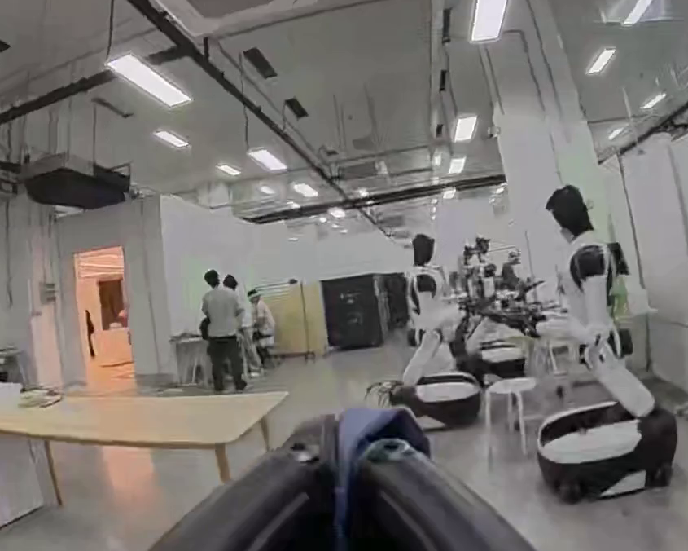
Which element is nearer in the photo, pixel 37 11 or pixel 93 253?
pixel 37 11

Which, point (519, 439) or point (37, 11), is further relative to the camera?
point (37, 11)

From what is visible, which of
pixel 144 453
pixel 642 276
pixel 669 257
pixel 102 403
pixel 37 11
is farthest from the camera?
pixel 37 11

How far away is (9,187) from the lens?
6.352 meters

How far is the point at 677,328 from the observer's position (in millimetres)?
2725

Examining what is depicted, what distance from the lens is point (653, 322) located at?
10.166ft

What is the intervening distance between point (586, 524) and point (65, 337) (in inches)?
313.90

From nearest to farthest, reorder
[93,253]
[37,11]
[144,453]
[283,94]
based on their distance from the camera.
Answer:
[144,453], [37,11], [93,253], [283,94]

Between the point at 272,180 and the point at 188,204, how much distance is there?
162.2 cm

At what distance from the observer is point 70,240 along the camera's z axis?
7.224 m

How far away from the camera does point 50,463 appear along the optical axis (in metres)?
2.499

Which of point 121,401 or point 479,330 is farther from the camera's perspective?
point 479,330

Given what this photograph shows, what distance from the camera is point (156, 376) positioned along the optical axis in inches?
271.69

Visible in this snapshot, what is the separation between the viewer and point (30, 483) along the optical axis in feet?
7.671

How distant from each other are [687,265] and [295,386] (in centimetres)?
483.9

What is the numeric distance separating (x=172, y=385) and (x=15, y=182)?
4.280 meters

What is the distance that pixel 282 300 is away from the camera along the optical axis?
8.029 m

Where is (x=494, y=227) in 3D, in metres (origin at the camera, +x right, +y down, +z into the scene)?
(2.670, -0.825, 7.865)

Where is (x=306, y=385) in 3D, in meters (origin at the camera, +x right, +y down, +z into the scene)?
(-0.498, 1.472, 6.083)

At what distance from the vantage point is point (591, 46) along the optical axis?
21.578ft

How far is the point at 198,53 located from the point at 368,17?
332.7cm

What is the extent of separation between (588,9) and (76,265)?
9.588 metres

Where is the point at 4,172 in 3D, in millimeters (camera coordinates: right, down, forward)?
(-5615, -1547, 6152)
